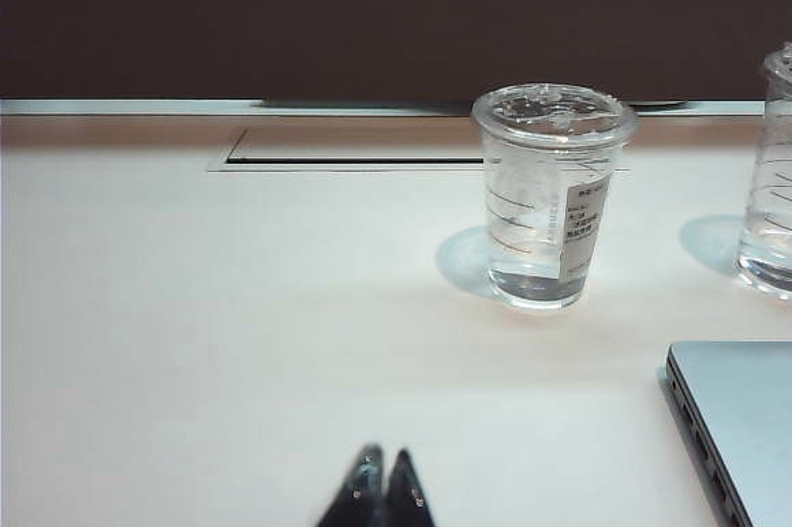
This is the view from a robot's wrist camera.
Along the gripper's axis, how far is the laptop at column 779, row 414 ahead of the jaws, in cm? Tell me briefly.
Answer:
Estimated 15.4cm.
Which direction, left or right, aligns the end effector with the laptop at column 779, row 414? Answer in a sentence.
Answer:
That's right.
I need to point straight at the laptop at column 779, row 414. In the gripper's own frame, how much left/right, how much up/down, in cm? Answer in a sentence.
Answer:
The gripper should go 16.6cm right and 14.4cm down.
